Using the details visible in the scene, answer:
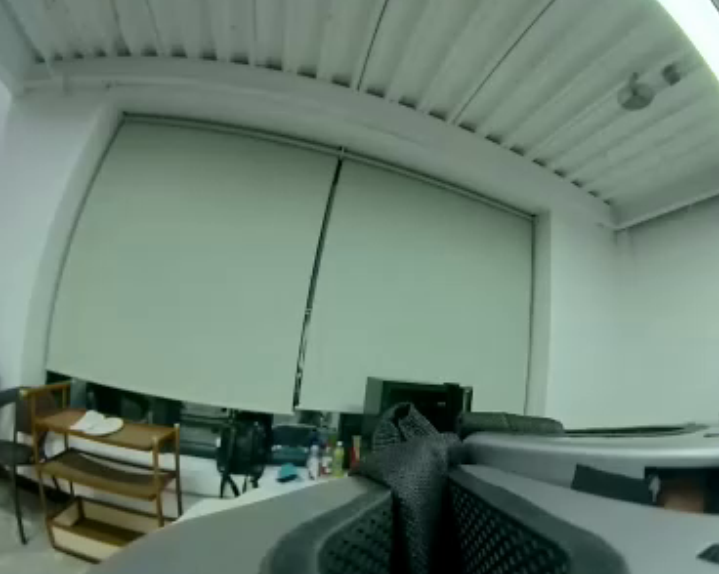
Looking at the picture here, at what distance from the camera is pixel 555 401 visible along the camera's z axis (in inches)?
70.56

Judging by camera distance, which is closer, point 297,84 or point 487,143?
point 297,84

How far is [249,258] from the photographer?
72.23 inches

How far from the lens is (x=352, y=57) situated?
1.68 metres

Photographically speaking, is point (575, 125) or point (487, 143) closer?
point (575, 125)

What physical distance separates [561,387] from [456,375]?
88.6cm

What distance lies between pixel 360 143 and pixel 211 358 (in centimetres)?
167.4

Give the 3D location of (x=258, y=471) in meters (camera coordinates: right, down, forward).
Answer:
(-0.601, 0.994, 1.475)

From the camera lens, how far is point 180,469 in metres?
1.40

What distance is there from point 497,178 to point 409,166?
67.3cm

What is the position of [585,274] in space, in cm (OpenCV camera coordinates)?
(194.9, -15.7, 211.3)

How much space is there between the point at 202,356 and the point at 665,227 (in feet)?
12.76

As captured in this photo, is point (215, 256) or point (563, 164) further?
point (563, 164)

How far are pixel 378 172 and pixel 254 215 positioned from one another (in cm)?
90.1

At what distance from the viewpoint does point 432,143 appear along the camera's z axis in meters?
1.96

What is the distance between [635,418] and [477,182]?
2550 mm

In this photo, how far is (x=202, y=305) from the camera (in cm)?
172.9

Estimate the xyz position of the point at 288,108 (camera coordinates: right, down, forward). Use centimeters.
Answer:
(-50.4, -116.8, 186.1)

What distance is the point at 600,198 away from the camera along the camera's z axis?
222.3 cm

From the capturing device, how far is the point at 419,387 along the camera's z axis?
1.29 metres

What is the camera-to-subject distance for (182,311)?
1.70 m
